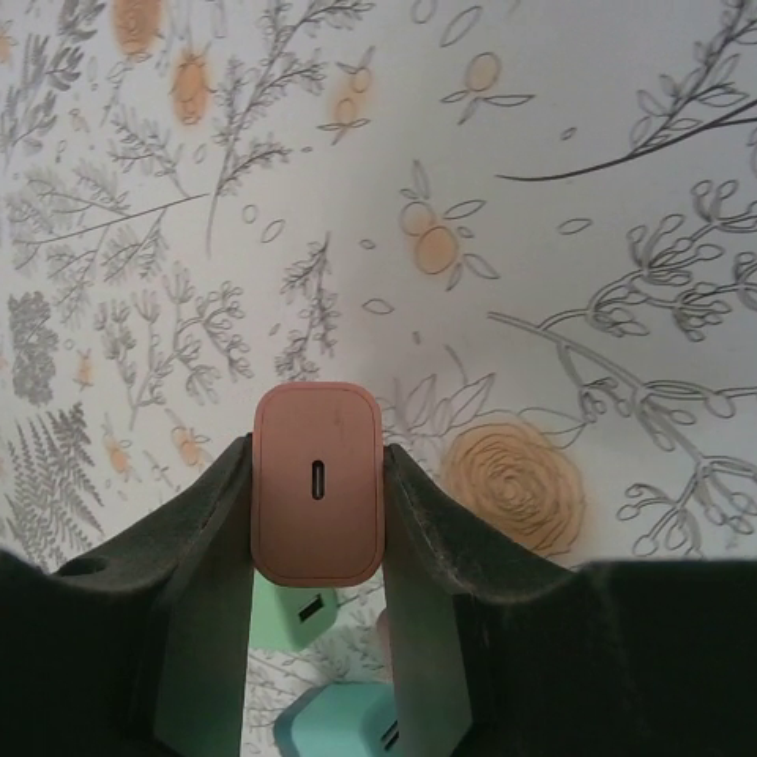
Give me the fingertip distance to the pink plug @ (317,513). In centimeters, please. 2.5 cm.
